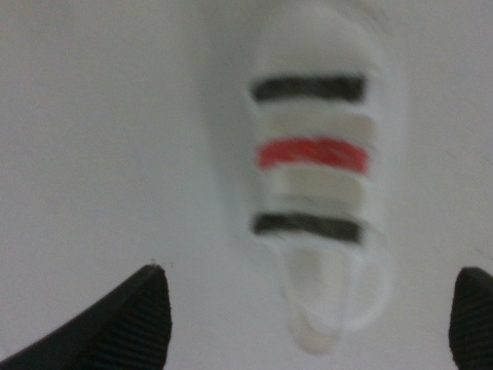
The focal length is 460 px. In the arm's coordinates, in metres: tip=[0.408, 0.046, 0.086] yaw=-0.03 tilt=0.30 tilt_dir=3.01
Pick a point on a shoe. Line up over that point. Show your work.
Shoe: pixel (312, 154)
Where the gripper would land: (336, 243)
Gap right in the picture ~ -0.009 m
Gap up in the picture ~ 0.031 m
Picture right, in the arm's axes = (cos(yaw), sin(yaw)) = (cos(-0.03), sin(-0.03)) = (1.000, -0.030)
Picture up, in the arm's axes = (-sin(yaw), cos(yaw)) = (0.030, 1.000)
Move = gap right * picture right + gap up * picture up = -0.009 * (1.000, -0.030) + 0.031 * (0.030, 1.000) = (-0.008, 0.031) m
Target = tip + move = (0.408, 0.046) + (-0.008, 0.031) = (0.400, 0.077) m
Distance to move = sqrt((-0.008)**2 + 0.031**2) = 0.032 m
Lined up to begin with (within 0.02 m)? 0.032 >= 0.02, so no
